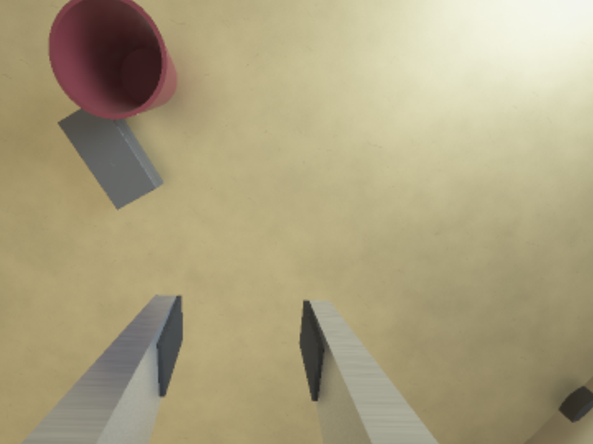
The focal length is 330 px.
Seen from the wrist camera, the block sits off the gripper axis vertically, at 1.4 inches up.
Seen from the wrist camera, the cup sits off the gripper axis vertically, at 4.4 inches up.
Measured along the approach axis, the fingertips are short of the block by 7.0 inches.
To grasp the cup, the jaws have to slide left.
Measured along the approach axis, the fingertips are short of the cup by 7.2 inches.
